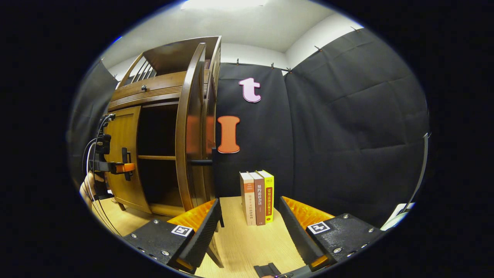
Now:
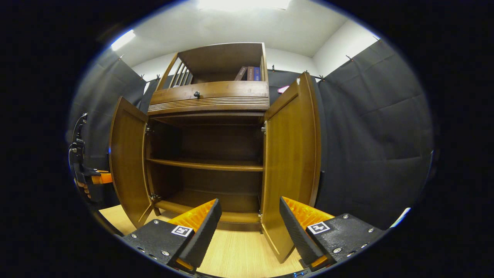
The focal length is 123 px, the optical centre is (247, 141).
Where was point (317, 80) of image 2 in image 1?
[284, 72]
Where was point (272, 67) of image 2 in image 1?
[237, 61]
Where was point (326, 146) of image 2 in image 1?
[291, 138]
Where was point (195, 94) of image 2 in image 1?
[143, 87]
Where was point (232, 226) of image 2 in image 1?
hidden
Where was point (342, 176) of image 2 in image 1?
[310, 169]
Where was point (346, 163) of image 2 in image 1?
[314, 155]
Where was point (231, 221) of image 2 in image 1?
hidden
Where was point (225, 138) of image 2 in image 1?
hidden
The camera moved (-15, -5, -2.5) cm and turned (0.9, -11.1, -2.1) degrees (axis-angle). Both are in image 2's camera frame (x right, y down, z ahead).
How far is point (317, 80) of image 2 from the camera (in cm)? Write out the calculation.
Match in image 1: (284, 72)
Lens distortion: too large to triangulate
Depth ≈ 117.1 cm
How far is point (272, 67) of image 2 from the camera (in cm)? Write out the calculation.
Match in image 1: (237, 61)
Lens distortion: too large to triangulate
Depth ≈ 115.1 cm
